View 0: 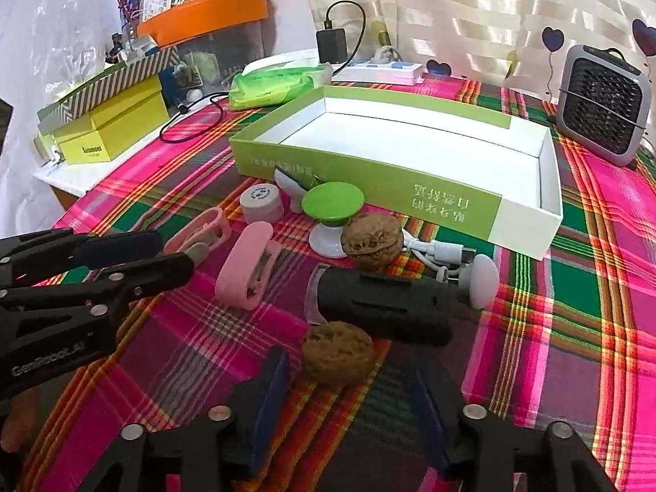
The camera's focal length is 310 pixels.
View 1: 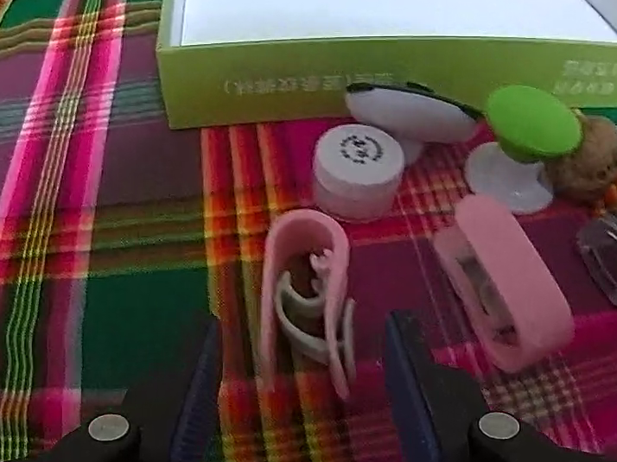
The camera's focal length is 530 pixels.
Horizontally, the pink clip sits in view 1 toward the right.
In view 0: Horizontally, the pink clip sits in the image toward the left.
